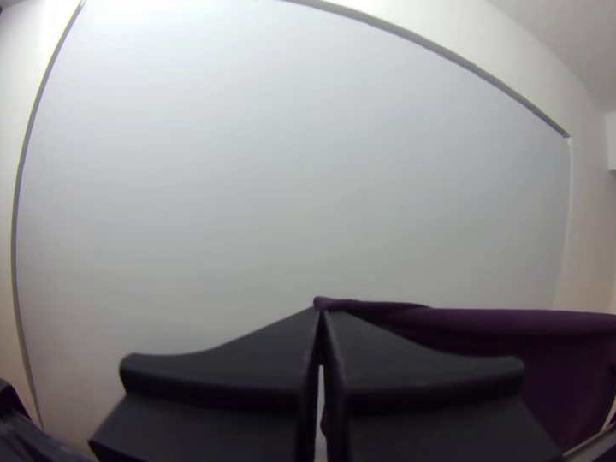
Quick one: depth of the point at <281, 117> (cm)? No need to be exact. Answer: 57 centimeters or so.
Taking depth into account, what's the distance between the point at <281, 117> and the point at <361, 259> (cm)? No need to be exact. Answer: Best guess: 34 centimeters.
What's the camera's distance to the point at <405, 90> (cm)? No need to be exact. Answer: The camera is 62 centimeters from the point at <405, 90>.
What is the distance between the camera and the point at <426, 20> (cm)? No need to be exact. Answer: Approximately 62 centimeters.
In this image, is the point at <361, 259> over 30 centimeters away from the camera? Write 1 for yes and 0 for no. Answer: 1
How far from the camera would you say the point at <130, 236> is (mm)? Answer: 516 millimeters from the camera.
